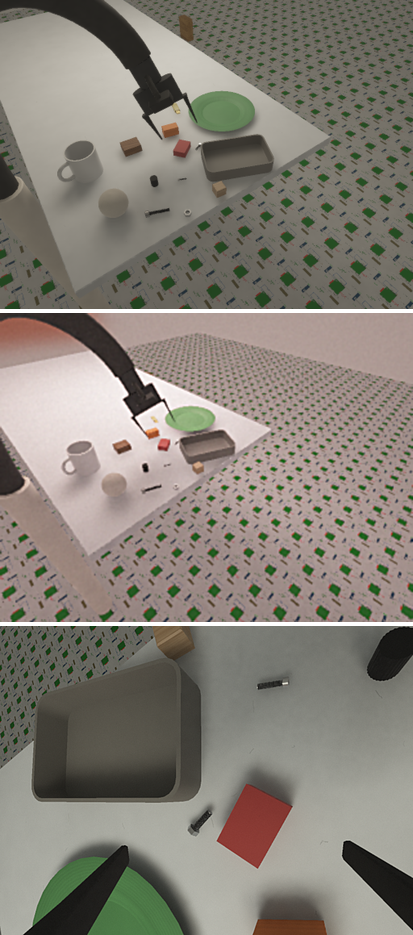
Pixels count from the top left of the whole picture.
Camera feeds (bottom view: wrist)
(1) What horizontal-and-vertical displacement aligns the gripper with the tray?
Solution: 10.5cm to the left, 5.1cm up.
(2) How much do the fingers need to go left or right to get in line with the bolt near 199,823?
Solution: 2.1cm to the left.
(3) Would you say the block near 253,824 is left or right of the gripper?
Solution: Right.
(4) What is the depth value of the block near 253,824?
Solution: 15.2cm.
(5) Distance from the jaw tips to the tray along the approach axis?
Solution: 13.4cm.
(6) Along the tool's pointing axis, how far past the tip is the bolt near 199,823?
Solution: 7.4cm.
